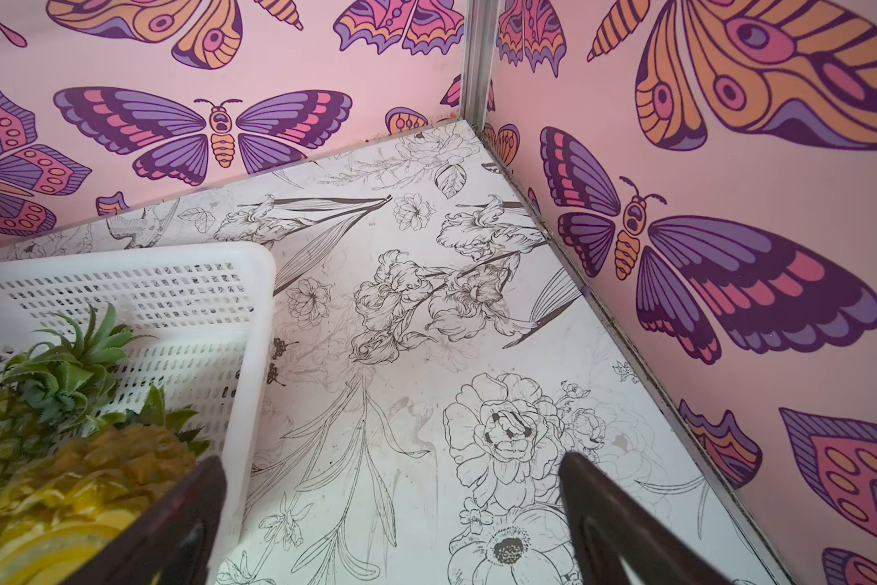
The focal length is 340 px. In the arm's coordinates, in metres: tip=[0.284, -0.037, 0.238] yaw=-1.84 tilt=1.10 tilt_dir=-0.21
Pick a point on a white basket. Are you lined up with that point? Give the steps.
White basket: pixel (192, 294)
Where the gripper would land if lowered straight down: (428, 526)
Gap right in the image ≈ -0.226 m
Gap up in the image ≈ 0.180 m
Image right, in the arm's axes = (cos(yaw), sin(yaw)) = (cos(-1.84), sin(-1.84)) = (-0.266, -0.964)
Image up, in the arm's axes = (-sin(yaw), cos(yaw)) = (0.964, -0.266)
Move = gap right × image right + gap up × image up = -0.226 × (-0.266, -0.964) + 0.180 × (0.964, -0.266) = (0.234, 0.170) m
Target = tip + move = (0.284, -0.037) + (0.234, 0.170) = (0.518, 0.133) m
Distance to move = √(0.234² + 0.170²) = 0.289 m
Lined up (within 0.02 m)? 0.289 ≥ 0.02, so no
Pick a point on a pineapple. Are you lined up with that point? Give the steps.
Pineapple: pixel (67, 374)
Where the gripper would land if lowered straight down: (428, 526)
Gap right in the image ≈ -0.311 m
Gap up in the image ≈ 0.102 m
Image right, in the arm's axes = (cos(yaw), sin(yaw)) = (cos(-1.84), sin(-1.84)) = (-0.266, -0.964)
Image up, in the arm's axes = (-sin(yaw), cos(yaw)) = (0.964, -0.266)
Move = gap right × image right + gap up × image up = -0.311 × (-0.266, -0.964) + 0.102 × (0.964, -0.266) = (0.181, 0.273) m
Target = tip + move = (0.284, -0.037) + (0.181, 0.273) = (0.465, 0.236) m
Distance to move = √(0.181² + 0.273²) = 0.328 m
Lined up (within 0.02 m)? 0.328 ≥ 0.02, so no
